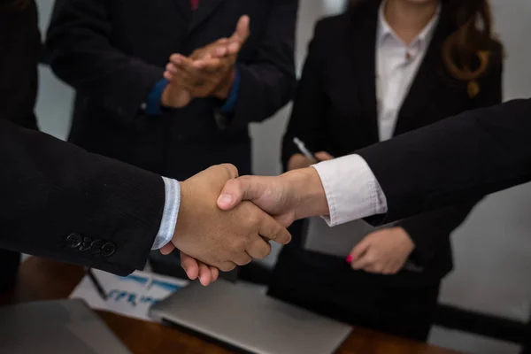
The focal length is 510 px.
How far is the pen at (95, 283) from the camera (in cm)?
107.1
